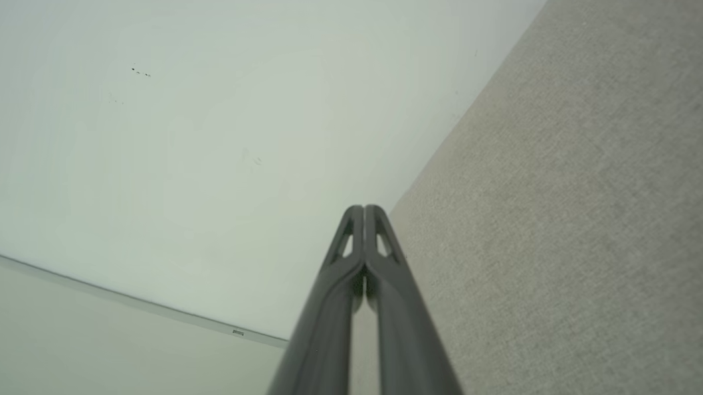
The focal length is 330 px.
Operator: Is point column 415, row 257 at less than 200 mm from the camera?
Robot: no
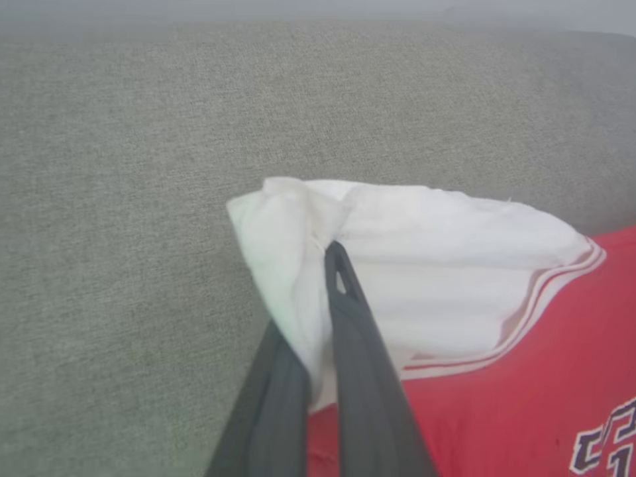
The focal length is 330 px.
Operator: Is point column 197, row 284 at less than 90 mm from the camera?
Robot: no
